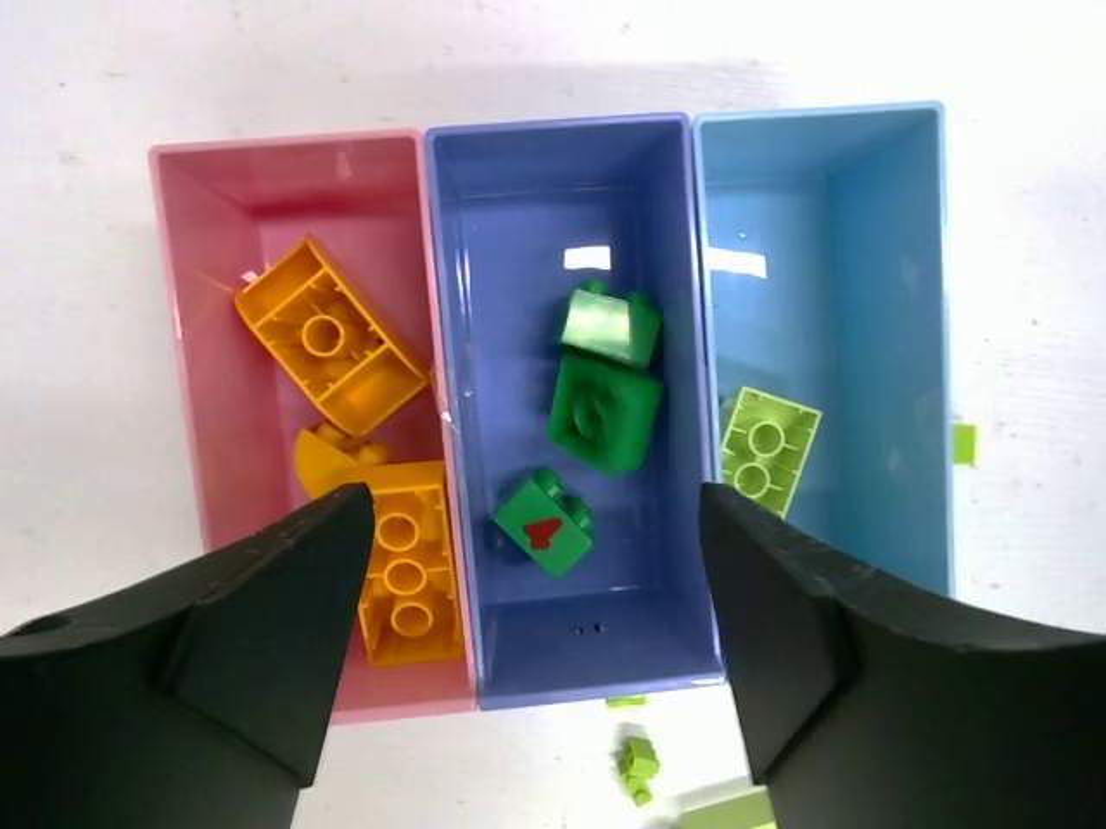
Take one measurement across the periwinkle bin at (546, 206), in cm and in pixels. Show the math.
Physical span ≈ 16.4 cm
Opposite edges: (556, 121), (600, 694)
Span in pixels = √((600 - 556)² + (694 - 121)²) = 575 px
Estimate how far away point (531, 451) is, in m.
0.263
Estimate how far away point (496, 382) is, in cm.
25.9
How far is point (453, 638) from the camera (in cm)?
22.1
